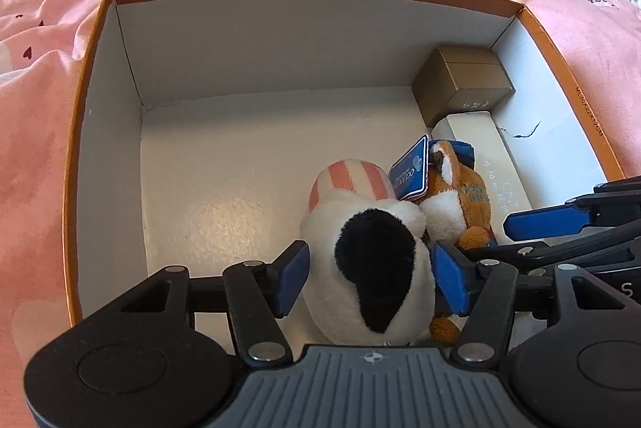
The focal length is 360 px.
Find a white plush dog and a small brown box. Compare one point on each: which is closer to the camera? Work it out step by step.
White plush dog: pixel (369, 289), depth ≈ 12.3 cm
Small brown box: pixel (459, 80), depth ≈ 26.2 cm
Comparison: 12.3 < 26.2
Closer: white plush dog
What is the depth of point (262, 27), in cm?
20.8
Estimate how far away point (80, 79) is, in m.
0.105
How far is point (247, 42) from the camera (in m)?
0.214
